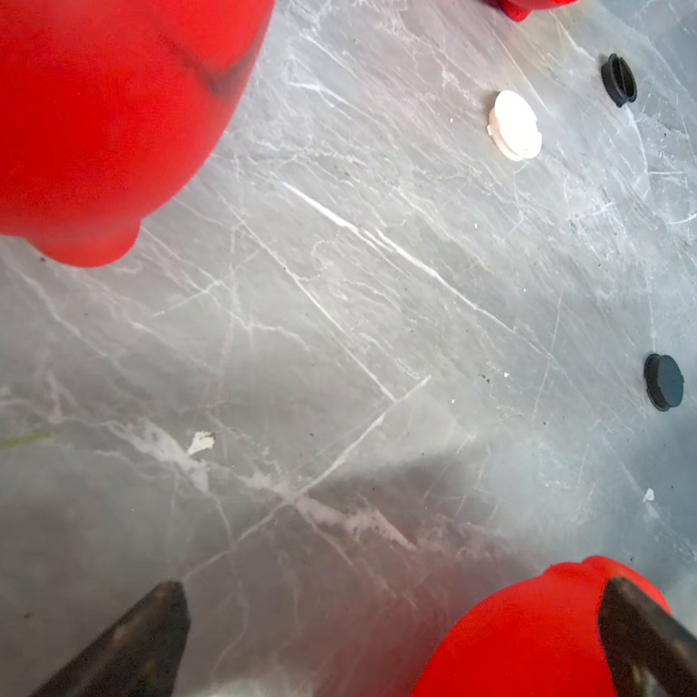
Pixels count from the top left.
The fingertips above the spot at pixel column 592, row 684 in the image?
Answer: Yes.
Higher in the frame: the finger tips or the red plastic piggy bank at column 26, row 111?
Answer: The red plastic piggy bank at column 26, row 111.
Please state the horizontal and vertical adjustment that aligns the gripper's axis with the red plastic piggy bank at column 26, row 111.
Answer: 5 cm left, then 9 cm up.
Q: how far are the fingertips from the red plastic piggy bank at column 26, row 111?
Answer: 10 cm.
